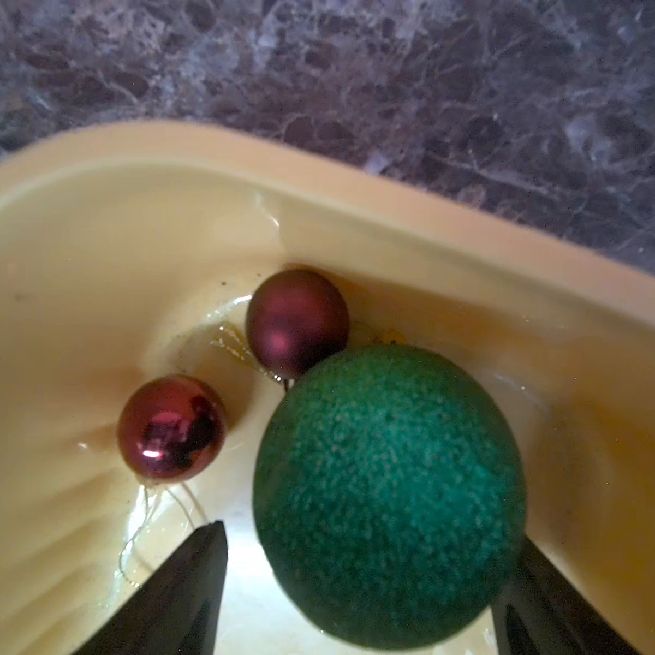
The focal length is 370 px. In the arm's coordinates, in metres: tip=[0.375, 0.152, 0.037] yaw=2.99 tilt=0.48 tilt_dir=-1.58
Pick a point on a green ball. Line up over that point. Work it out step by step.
Green ball: pixel (391, 487)
Going straight down, the gripper lands at: (353, 546)
Gap right in the picture ≈ 0.009 m
Gap up in the picture ≈ 0.025 m
Picture right, in the arm's axes = (cos(yaw), sin(yaw)) = (cos(2.99), sin(2.99)) = (-0.989, 0.151)
Picture up, in the arm's axes = (-sin(yaw), cos(yaw)) = (-0.151, -0.989)
Move = gap right × picture right + gap up × picture up = 0.009 × (-0.989, 0.151) + 0.025 × (-0.151, -0.989) = (-0.013, -0.023) m
Target = tip + move = (0.375, 0.152) + (-0.013, -0.023) = (0.362, 0.129) m
Distance to move = √((-0.013)² + (-0.023)²) = 0.026 m
Lined up to begin with (within 0.02 m)? 0.026 ≥ 0.02, so no
